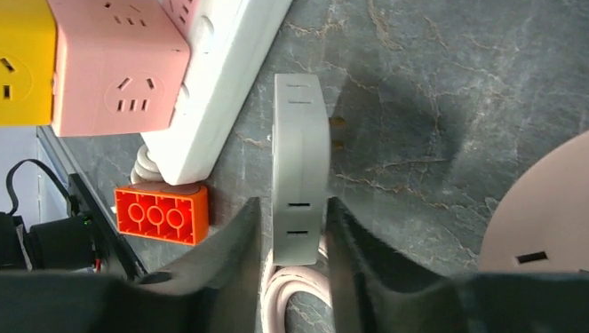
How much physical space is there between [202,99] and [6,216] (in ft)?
1.06

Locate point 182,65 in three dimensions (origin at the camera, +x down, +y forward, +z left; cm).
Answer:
(-5.4, 20.2, 5.9)

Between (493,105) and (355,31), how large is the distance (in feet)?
0.21

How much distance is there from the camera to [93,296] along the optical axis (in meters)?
0.03

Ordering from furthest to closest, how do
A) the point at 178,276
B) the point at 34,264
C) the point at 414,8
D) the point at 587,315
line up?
the point at 34,264 → the point at 414,8 → the point at 178,276 → the point at 587,315

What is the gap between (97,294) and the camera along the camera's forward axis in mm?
34

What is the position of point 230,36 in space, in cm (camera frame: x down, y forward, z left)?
(-6.1, 18.0, 3.0)

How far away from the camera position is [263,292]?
222 mm

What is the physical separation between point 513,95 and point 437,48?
0.03 m

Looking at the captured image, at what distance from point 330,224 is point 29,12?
156 mm

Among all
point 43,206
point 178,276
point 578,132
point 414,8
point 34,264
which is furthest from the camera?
point 43,206

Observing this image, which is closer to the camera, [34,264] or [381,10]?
[381,10]

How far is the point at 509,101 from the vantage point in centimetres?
12.3

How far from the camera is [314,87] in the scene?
13.5 centimetres

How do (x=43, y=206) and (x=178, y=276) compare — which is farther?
(x=43, y=206)

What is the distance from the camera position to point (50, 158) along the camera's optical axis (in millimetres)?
596

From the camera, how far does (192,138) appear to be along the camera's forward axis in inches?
8.66

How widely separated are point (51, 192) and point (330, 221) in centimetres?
63.8

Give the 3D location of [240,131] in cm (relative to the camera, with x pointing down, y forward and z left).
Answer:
(-2.1, 23.3, 3.3)

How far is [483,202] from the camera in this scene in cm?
13.5

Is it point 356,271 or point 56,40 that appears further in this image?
point 56,40

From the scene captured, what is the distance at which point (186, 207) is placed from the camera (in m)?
0.25

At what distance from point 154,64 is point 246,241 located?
0.13 m
